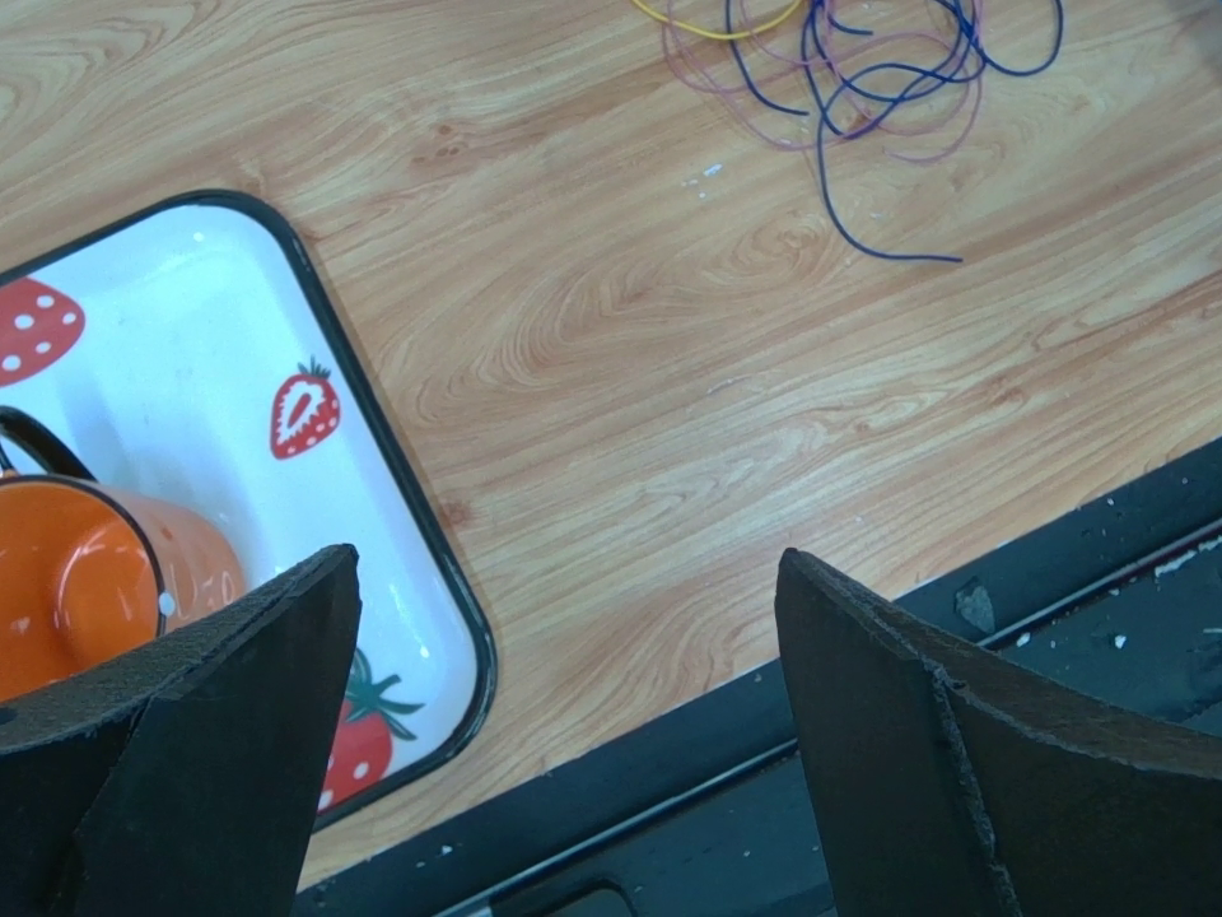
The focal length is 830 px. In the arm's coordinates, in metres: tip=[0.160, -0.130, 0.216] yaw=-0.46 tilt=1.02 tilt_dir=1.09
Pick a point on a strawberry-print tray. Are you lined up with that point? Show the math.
Strawberry-print tray: at (161, 339)
Spot straight below the gripper: (553, 582)
Offset right in the image ≈ -0.173 m
Offset up in the image ≈ 0.103 m
Image right, in the arm's axes = (cos(yaw), sin(yaw)) = (cos(-0.46), sin(-0.46)) = (0.896, -0.444)
Image up, in the arm's axes = (-sin(yaw), cos(yaw)) = (0.444, 0.896)
Move = offset right · image right + offset up · image up = -0.173 · (0.896, -0.444) + 0.103 · (0.444, 0.896) = (-0.109, 0.169) m
New position = tip + move = (0.160, -0.130) + (-0.109, 0.169) = (0.051, 0.039) m
Length of the move = √((-0.109)² + 0.169²) = 0.201 m
Lined up (within 0.02 m)? 0.201 ≥ 0.02, so no
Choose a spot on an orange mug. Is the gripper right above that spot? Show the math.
Orange mug: at (59, 568)
Spot straight below the gripper: (553, 582)
Offset right in the image ≈ -0.201 m
Offset up in the image ≈ 0.003 m
Image right, in the arm's axes = (cos(yaw), sin(yaw)) = (cos(-0.46), sin(-0.46)) = (0.896, -0.444)
Image up, in the arm's axes = (-sin(yaw), cos(yaw)) = (0.444, 0.896)
Move = offset right · image right + offset up · image up = -0.201 · (0.896, -0.444) + 0.003 · (0.444, 0.896) = (-0.179, 0.092) m
New position = tip + move = (0.160, -0.130) + (-0.179, 0.092) = (-0.019, -0.038) m
Length of the move = √((-0.179)² + 0.092²) = 0.201 m
Lined up (within 0.02 m)? 0.201 ≥ 0.02, so no
